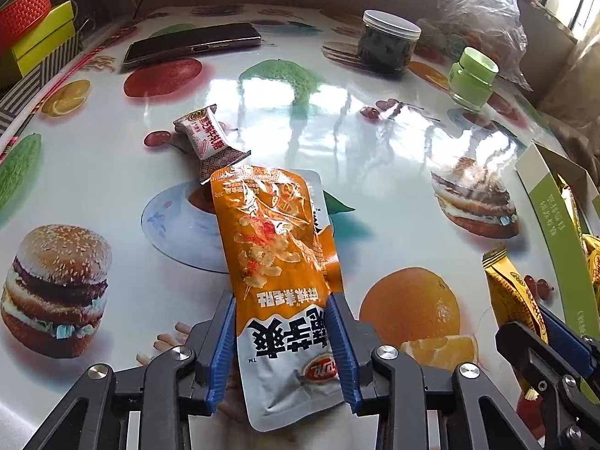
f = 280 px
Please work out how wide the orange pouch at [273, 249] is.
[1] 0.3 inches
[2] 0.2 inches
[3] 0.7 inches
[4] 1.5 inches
4
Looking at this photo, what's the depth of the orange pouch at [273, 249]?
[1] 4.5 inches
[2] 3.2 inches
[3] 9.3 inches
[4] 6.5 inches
1
